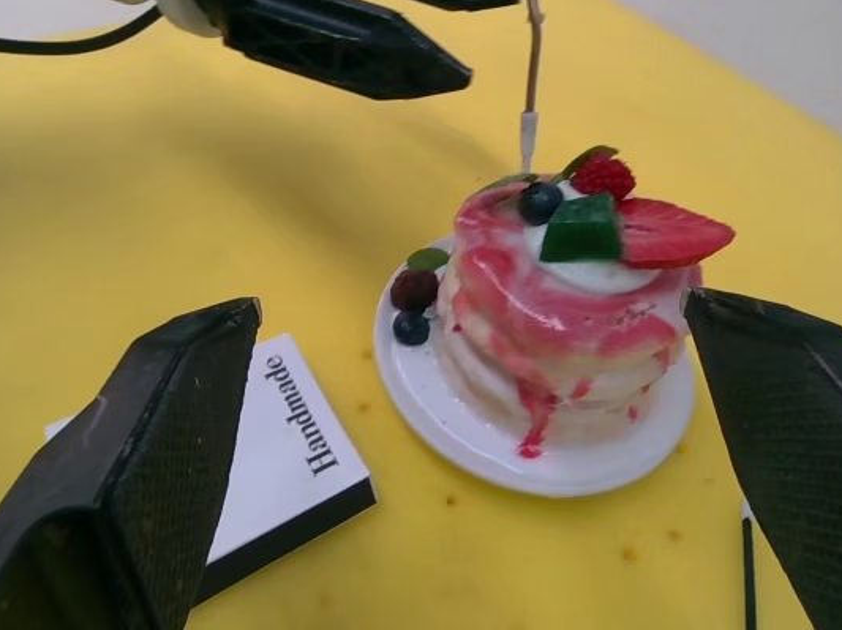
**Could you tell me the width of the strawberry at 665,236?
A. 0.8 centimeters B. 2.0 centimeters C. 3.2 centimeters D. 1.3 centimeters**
C.

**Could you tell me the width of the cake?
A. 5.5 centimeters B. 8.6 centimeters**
B.

